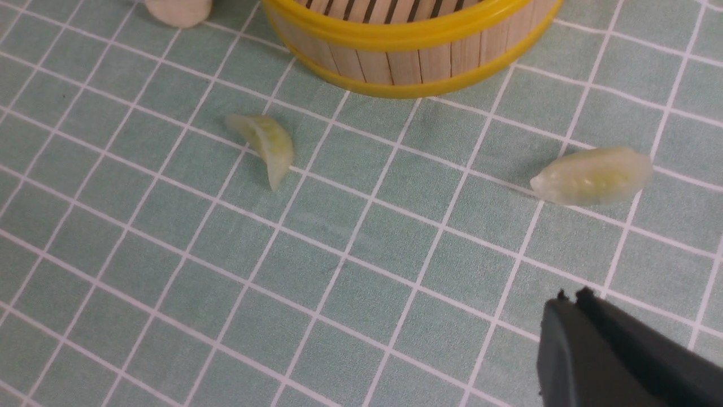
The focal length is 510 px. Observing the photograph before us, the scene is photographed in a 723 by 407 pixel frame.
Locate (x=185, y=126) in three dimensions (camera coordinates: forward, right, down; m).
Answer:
(0.366, -0.133, -0.062)

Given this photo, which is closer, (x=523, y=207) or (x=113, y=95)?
(x=523, y=207)

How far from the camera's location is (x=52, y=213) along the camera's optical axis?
1.188 ft

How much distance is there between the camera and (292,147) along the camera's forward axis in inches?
13.42

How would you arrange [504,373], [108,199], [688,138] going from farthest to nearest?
[108,199]
[688,138]
[504,373]

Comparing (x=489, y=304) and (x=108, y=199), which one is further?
(x=108, y=199)

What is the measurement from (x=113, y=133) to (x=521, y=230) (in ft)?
0.963

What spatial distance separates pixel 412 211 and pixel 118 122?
22.8 cm

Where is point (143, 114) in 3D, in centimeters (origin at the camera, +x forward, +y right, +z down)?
(37.5, -16.6, -7.2)

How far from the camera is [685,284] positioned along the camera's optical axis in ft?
0.923

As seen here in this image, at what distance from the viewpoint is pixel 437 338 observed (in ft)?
0.964

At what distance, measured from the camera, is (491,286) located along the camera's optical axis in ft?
0.977

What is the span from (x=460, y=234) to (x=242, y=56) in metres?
0.207

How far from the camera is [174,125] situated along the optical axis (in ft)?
1.207

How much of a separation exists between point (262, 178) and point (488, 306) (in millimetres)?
167

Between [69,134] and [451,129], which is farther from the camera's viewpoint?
[69,134]

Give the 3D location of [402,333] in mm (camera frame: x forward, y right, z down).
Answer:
(298, 18, 70)

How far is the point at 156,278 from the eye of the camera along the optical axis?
1.097 feet

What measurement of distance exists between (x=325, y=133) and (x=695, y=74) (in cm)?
23.5

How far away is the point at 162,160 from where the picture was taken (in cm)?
36.1

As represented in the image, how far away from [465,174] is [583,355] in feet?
0.787

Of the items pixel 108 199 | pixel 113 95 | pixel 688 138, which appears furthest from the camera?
pixel 113 95

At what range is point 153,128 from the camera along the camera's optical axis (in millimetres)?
370
